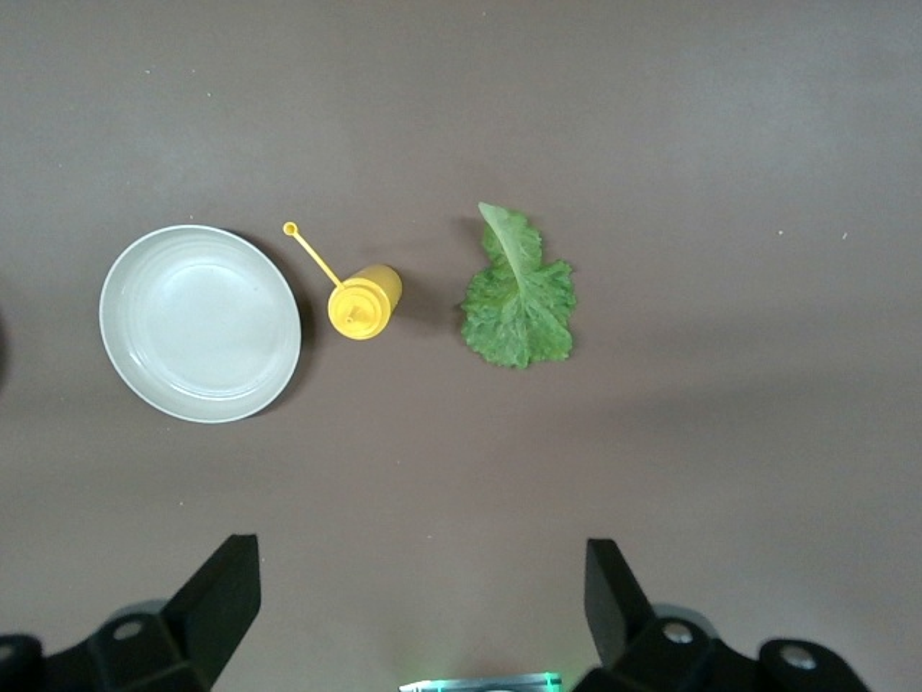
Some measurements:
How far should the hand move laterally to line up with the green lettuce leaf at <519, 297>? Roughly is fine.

Right 0.07 metres

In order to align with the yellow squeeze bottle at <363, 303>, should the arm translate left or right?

Left

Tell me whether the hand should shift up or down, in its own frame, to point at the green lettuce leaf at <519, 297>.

Up

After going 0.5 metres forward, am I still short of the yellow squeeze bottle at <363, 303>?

No

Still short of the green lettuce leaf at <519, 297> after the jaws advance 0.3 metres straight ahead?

Yes

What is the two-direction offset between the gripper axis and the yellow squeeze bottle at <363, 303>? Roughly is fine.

Left 0.06 metres; up 0.06 metres

